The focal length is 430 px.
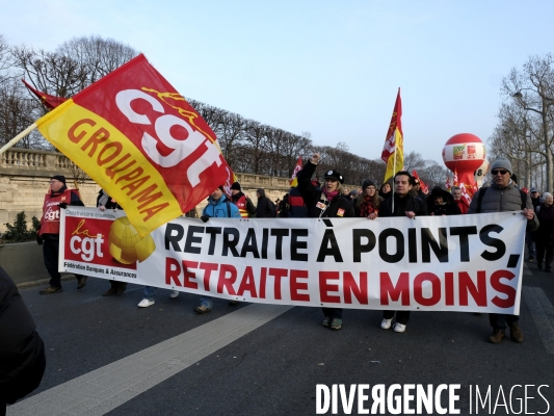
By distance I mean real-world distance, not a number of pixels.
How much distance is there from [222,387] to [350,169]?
236ft

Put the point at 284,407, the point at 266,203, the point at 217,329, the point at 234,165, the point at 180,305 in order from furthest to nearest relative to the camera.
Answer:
1. the point at 234,165
2. the point at 266,203
3. the point at 180,305
4. the point at 217,329
5. the point at 284,407

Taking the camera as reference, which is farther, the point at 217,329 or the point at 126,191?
the point at 217,329

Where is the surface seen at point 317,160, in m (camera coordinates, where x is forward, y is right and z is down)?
(4.98, 0.46, -0.54)

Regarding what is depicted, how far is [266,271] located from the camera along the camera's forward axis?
5413 millimetres

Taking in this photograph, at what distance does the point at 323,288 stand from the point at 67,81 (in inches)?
1352

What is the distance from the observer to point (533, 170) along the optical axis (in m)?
58.5

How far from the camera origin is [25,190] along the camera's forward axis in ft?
68.5

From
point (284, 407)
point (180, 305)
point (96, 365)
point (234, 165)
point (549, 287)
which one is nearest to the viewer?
point (284, 407)

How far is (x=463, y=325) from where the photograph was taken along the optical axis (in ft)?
17.5

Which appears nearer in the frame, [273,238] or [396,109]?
[273,238]

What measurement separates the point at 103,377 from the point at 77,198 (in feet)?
14.5

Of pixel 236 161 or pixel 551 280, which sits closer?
pixel 551 280

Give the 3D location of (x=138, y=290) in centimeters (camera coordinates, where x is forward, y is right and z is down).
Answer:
(730, -233, 139)

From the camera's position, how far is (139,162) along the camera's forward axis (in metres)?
3.68

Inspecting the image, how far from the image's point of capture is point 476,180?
2115 cm

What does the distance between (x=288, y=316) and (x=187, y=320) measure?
1292 mm

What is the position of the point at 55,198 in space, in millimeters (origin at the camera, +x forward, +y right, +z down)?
(7041, -3605, -161)

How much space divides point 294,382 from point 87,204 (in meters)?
23.5

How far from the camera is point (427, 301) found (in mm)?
4858

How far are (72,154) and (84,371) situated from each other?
196cm

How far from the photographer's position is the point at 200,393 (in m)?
3.43

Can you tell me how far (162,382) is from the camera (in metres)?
3.64
